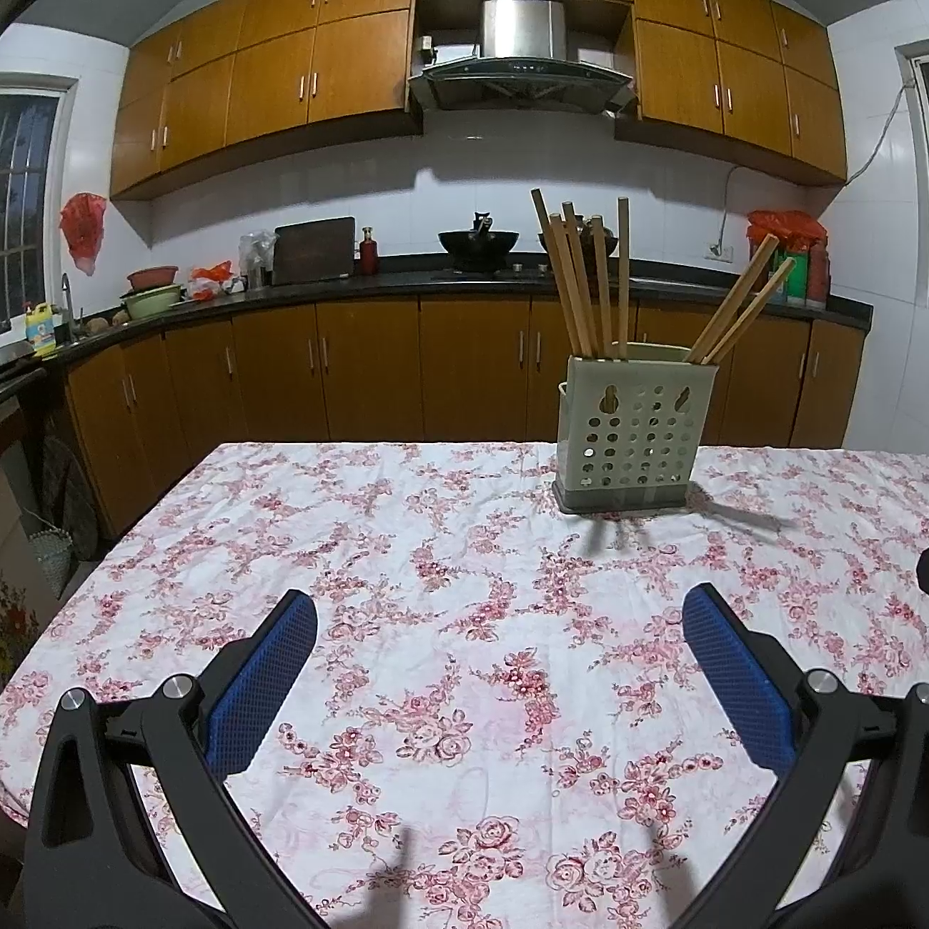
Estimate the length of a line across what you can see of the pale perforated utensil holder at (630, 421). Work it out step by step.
Real span ≈ 15.6 cm
Opposite edges: (630, 509), (640, 343)
Span in the image = √((640 − 630)² + (509 − 343)²) = 166 px
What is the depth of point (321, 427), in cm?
161.4
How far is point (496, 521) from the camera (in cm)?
38.6
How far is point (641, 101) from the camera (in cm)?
123.6
